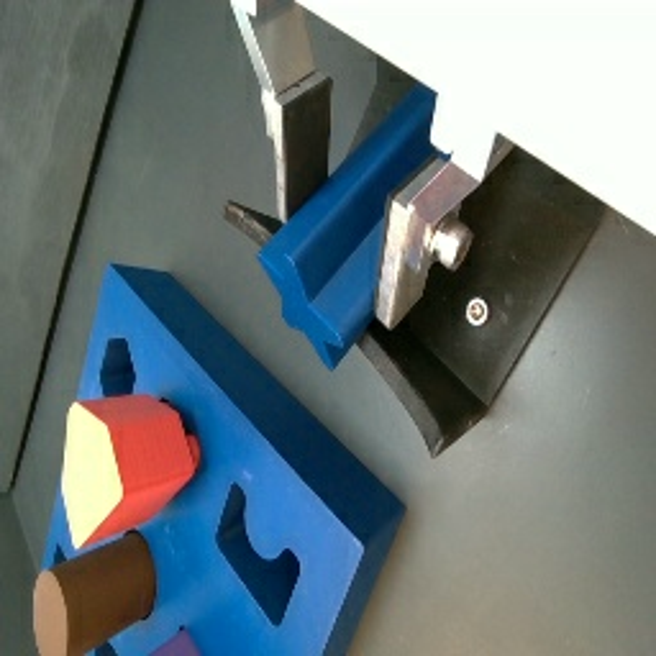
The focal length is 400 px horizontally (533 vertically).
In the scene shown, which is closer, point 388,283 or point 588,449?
point 388,283

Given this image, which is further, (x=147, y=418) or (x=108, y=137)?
(x=108, y=137)

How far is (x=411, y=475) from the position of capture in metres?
0.209

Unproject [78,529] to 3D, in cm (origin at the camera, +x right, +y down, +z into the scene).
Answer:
(-12.2, 7.5, 20.0)

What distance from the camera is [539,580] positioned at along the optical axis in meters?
0.176

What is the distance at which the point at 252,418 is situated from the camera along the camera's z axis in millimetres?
208

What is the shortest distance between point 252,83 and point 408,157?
15.8cm

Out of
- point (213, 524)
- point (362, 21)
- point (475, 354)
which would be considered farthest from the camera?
point (213, 524)

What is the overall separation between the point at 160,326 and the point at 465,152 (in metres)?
0.202

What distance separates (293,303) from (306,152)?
4.2cm

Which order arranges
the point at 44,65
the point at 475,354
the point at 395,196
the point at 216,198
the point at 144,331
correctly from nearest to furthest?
the point at 395,196
the point at 475,354
the point at 144,331
the point at 216,198
the point at 44,65

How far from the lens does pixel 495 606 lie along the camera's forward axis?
0.608 feet

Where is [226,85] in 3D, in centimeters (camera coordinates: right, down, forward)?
(-6.7, -13.3, 28.8)

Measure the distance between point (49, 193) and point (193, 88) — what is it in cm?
17.9

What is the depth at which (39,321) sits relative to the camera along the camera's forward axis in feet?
1.366

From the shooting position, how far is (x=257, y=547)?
0.659ft

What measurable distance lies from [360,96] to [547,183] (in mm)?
109

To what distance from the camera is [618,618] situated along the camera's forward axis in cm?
16.0

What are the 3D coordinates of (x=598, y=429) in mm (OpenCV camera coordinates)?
(115, 31, 165)

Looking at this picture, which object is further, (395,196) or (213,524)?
(213,524)

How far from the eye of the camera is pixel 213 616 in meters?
0.217

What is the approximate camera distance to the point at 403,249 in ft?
0.369

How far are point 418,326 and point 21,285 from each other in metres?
0.405
